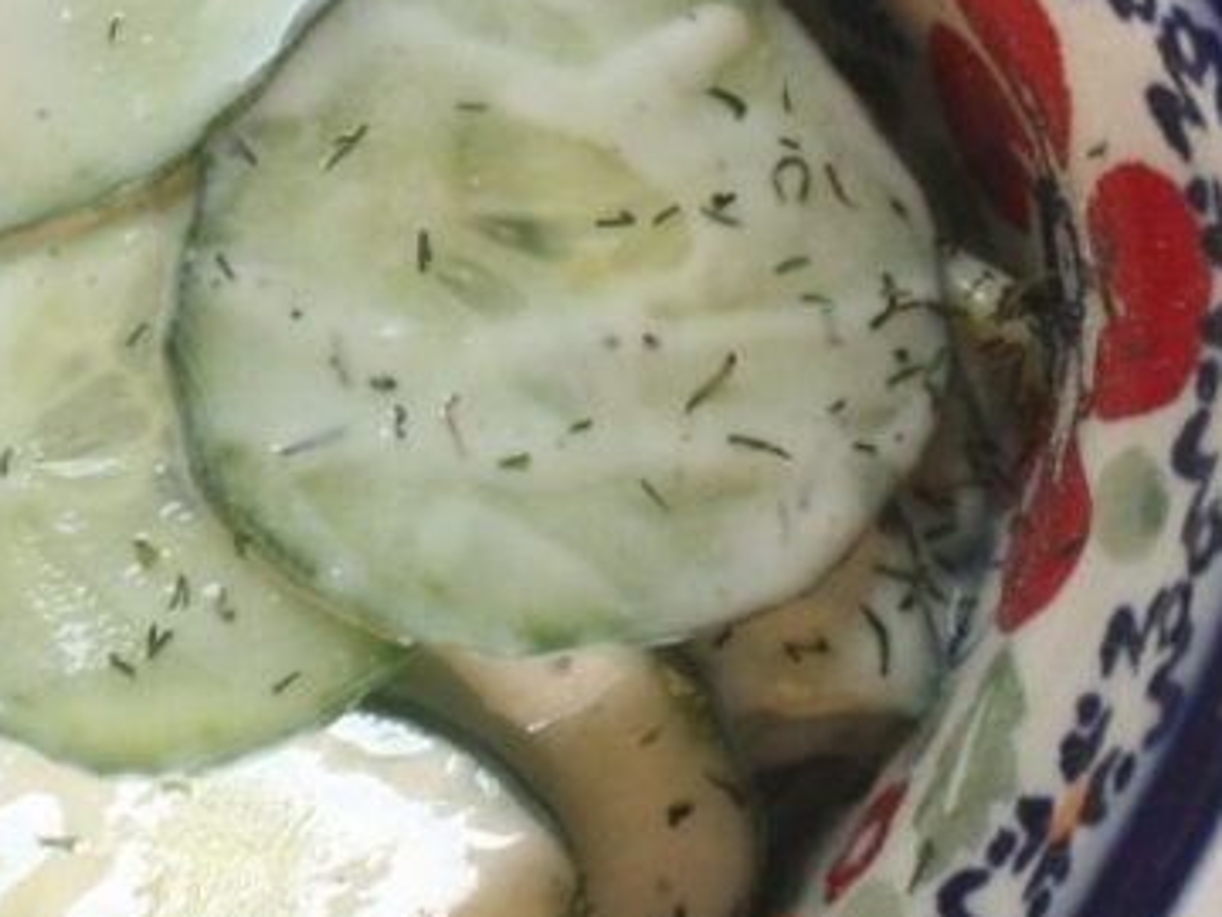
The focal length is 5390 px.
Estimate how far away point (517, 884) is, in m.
0.308
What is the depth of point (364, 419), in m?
0.302
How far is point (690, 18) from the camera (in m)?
0.307
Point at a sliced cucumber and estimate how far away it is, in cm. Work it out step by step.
Position in the image: (558, 293)
Edges: (188, 273), (938, 314)
Span in the image = √((938 - 188)² + (314 - 273)²) = 751 px
Physical span ≈ 4.3 cm
Depth = focal length · physical span / span in the image = 5390 · 4.3 / 751 = 30.9 cm
